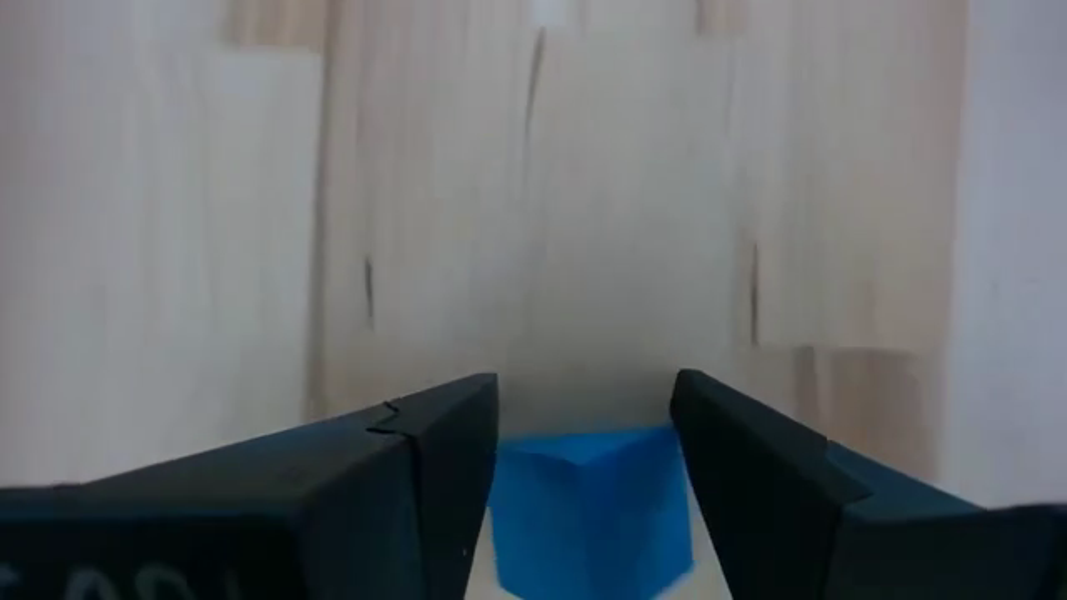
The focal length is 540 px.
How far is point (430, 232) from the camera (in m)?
0.104
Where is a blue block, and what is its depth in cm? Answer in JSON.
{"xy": [587, 499], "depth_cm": 9.1}
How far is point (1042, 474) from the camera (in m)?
0.101
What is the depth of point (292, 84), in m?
0.104
